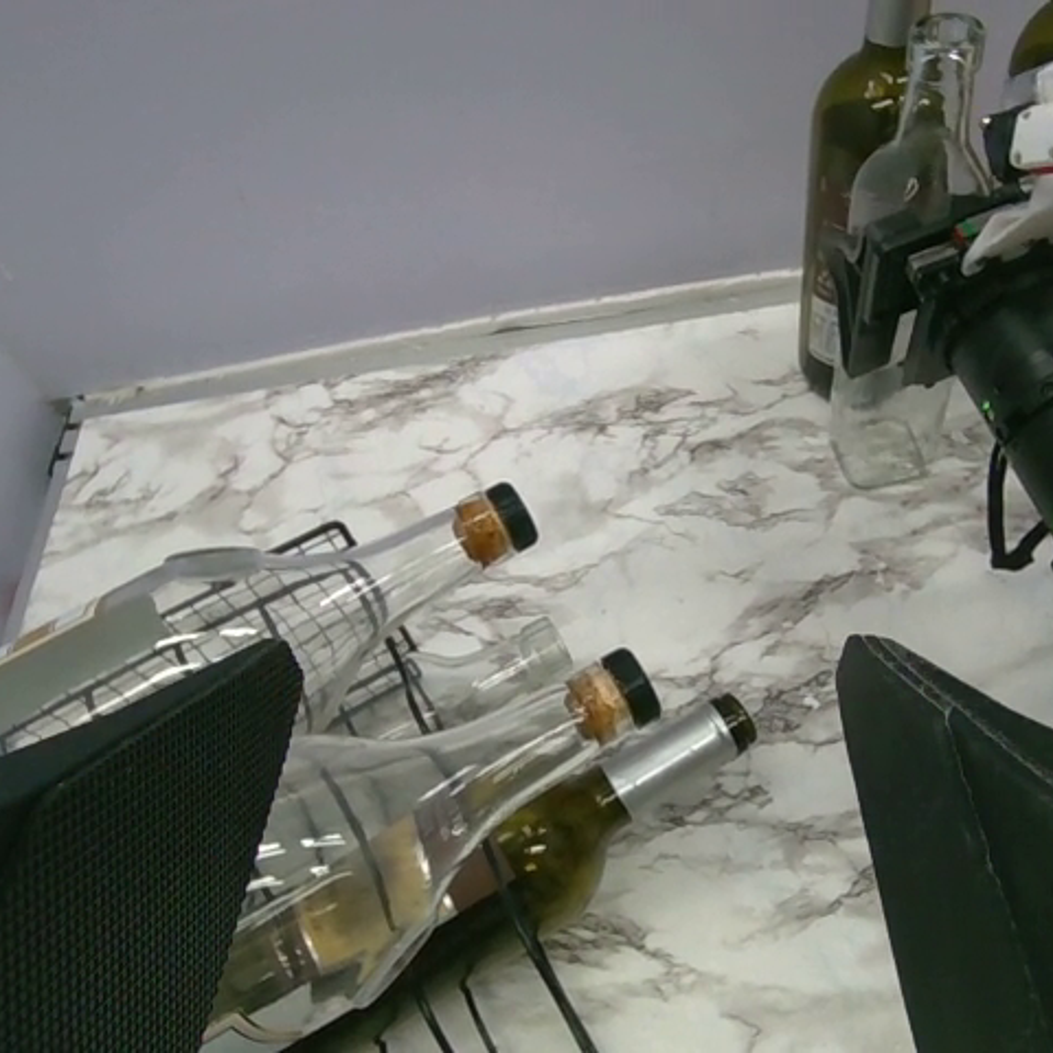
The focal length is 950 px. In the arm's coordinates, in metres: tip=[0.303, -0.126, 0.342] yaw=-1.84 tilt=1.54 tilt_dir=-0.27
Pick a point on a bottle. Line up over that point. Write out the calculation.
Bottle: at (224, 597)
Going straight down, the gripper lands at: (666, 1051)
Offset right in the picture ≈ -0.160 m
Offset up in the picture ≈ 0.137 m
Picture right, in the arm's axes = (cos(yaw), sin(yaw)) = (cos(-1.84), sin(-1.84)) = (-0.266, -0.964)
Picture up, in the arm's axes = (-sin(yaw), cos(yaw)) = (0.964, -0.266)
Move = offset right * picture right + offset up * picture up = -0.160 * (-0.266, -0.964) + 0.137 * (0.964, -0.266) = (0.175, 0.118) m
Goal = tip + move = (0.303, -0.126) + (0.175, 0.118) = (0.478, -0.008) m
Distance to move = sqrt(0.175^2 + 0.118^2) = 0.211 m
Already lined up (within 0.02 m)? 0.211 >= 0.02, so no
